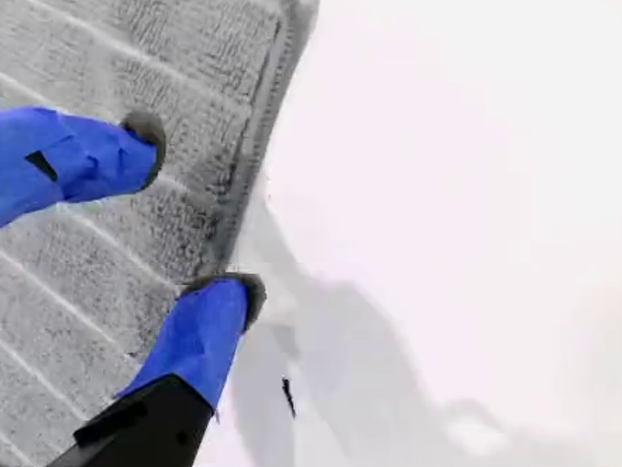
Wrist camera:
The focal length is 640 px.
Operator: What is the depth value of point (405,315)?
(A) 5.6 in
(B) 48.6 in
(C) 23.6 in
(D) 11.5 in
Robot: (A) 5.6 in
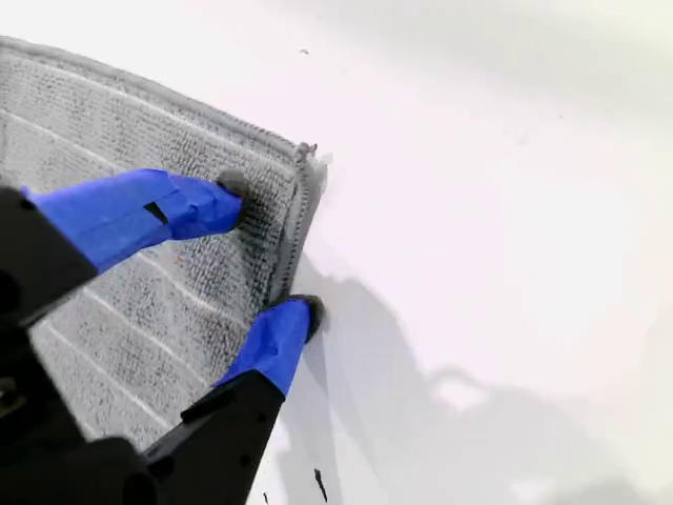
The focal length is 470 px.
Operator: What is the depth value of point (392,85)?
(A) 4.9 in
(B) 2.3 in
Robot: (A) 4.9 in
